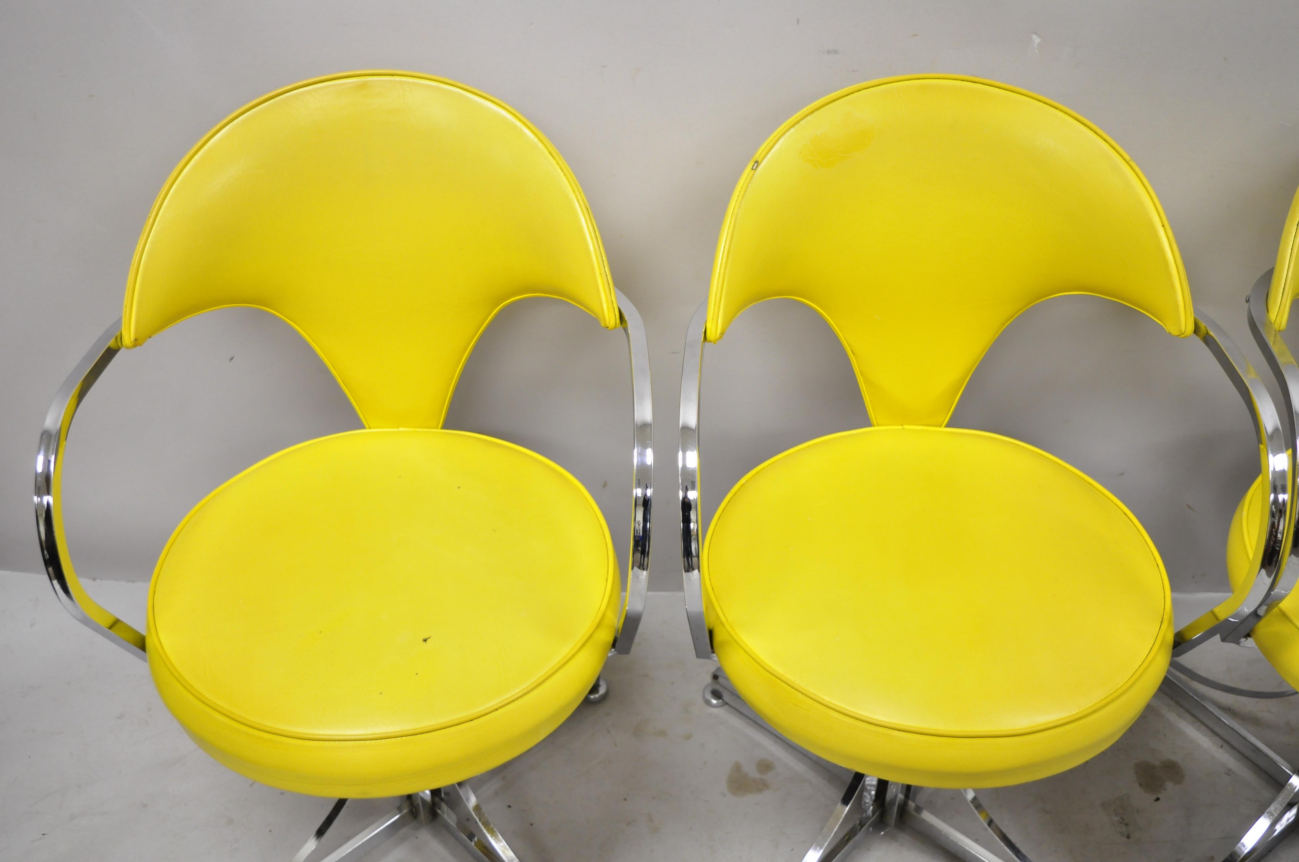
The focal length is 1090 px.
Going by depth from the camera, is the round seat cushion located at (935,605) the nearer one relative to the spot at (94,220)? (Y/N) Y
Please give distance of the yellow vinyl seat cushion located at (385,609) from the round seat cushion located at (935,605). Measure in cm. Approximately 50.9 cm
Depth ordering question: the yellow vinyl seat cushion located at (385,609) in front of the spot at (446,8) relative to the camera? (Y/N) Y
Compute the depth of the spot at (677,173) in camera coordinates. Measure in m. Approximately 1.315 m
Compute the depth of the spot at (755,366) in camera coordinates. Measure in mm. Approximately 1451 mm
